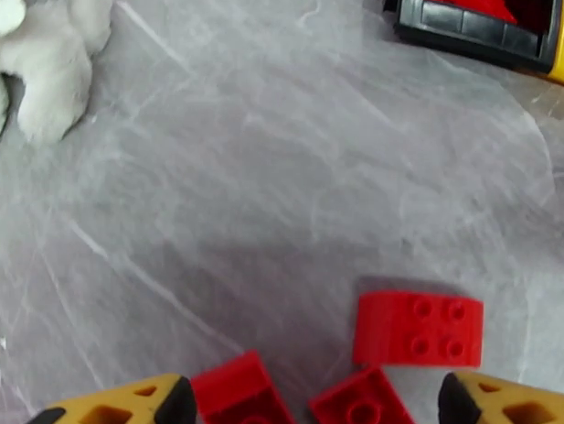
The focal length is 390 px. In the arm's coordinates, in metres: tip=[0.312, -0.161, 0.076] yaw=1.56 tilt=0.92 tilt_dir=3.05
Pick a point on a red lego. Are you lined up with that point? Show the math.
Red lego: at (244, 414)
Spot straight below the gripper: (305, 385)
Gap right in the image: about -0.025 m
Gap up in the image: about -0.012 m
Image right, in the arm's axes = (cos(yaw), sin(yaw)) = (cos(1.56), sin(1.56)) = (0.011, 1.000)
Image up, in the arm's axes = (-sin(yaw), cos(yaw)) = (-1.000, 0.011)
Move = gap right * image right + gap up * image up = -0.025 * (0.011, 1.000) + (-0.012) * (-1.000, 0.011) = (0.012, -0.025) m
Target = tip + move = (0.312, -0.161) + (0.012, -0.025) = (0.324, -0.186) m
Length of the move = sqrt(0.012^2 + (-0.025)^2) = 0.028 m
Lined up (within 0.02 m)? 0.028 >= 0.02, so no
